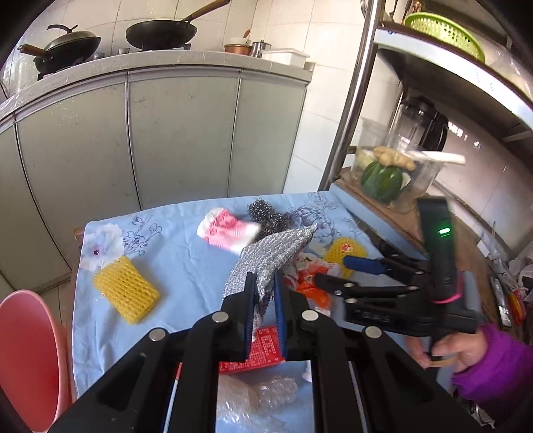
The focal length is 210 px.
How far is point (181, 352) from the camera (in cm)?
6.4
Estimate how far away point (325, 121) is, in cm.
82.5
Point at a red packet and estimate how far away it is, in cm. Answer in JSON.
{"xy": [263, 349], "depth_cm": 17.2}
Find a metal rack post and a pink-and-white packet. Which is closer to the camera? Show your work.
Metal rack post: at (350, 110), depth ≈ 36.0 cm
Pink-and-white packet: at (226, 229), depth ≈ 27.7 cm
Compare the depths: 27.7 < 36.0
Closer: pink-and-white packet
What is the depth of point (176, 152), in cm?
63.6
